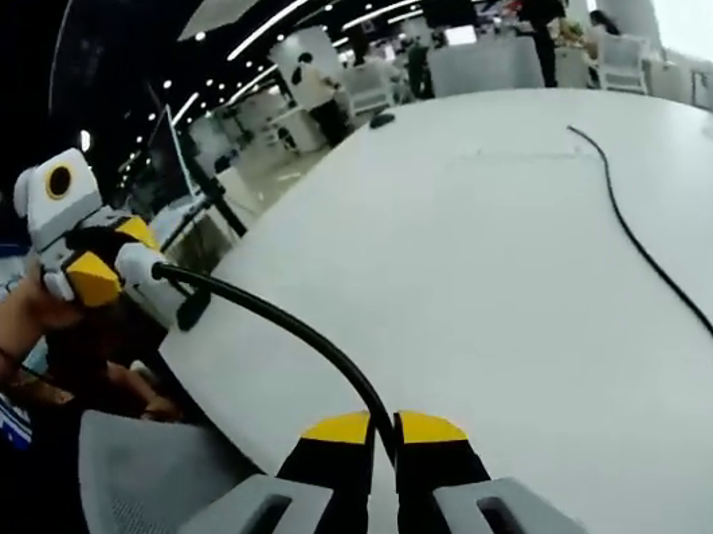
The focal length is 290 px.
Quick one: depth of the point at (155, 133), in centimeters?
approx. 56.1 centimeters
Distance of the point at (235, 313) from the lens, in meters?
approx. 0.440 meters
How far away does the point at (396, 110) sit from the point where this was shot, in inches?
approx. 40.0 inches
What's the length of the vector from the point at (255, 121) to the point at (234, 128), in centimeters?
approx. 48.9 centimeters
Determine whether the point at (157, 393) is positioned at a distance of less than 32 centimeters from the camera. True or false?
false
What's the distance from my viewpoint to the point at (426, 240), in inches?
approx. 14.3 inches
